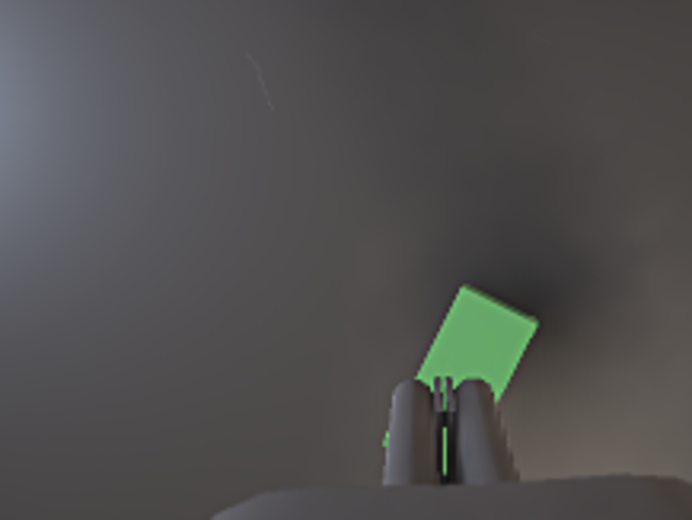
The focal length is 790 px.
Q1. the camera and the block seen at [476, 342] more than 0.4 m apart?
A1. No

Q2. Let me know whether point [113, 119] is farther from the camera than 0.12 m.
A2. Yes

Q3. need distance point [617, 30] to the block seen at [476, 342]
No need to be exact.
A3. 0.09 m

Q4. Work out how far point [617, 30] is from the camera's viewpoint. No need to be exact.
A4. 0.20 m

Q5. So how far away from us is point [224, 212] in this picture? No need to be exact.
A5. 0.23 m

Q6. Camera-to-point [425, 135] range? No need to be exact.
A6. 0.22 m

Q7. In this picture, how far from the camera is point [451, 358]? No need to be exact.
A7. 0.20 m

